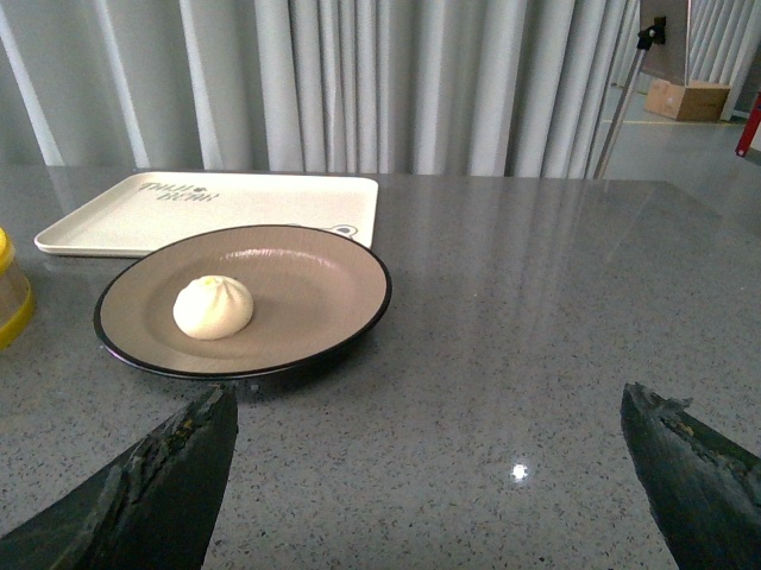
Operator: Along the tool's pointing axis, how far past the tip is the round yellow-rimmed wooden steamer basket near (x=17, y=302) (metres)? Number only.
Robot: 0.263
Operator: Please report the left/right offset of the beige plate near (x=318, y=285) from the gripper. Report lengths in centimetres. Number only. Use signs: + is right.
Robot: -6.5
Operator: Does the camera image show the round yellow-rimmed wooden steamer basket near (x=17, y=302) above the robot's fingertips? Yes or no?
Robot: yes
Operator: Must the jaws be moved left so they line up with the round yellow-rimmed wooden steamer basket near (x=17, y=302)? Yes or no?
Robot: yes
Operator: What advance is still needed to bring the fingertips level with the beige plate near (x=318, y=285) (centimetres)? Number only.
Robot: 29.4
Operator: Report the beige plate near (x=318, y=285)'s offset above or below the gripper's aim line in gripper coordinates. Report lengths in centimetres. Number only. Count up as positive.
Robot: -13.9
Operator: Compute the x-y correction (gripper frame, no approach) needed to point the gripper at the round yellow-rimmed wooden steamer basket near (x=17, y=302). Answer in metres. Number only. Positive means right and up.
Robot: -0.317, -0.138
